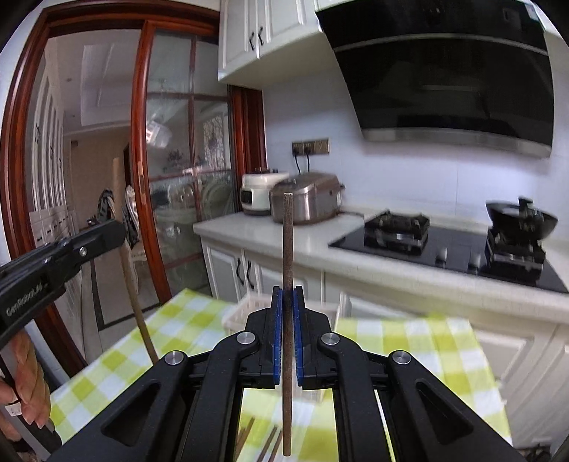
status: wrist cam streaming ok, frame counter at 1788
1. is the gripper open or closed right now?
Closed, or nearly so
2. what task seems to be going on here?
Thin sticks on the table are being picked up, likely to go in the white container.
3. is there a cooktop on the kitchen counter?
Yes, a black one
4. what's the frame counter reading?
1788
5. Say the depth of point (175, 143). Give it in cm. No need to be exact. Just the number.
114
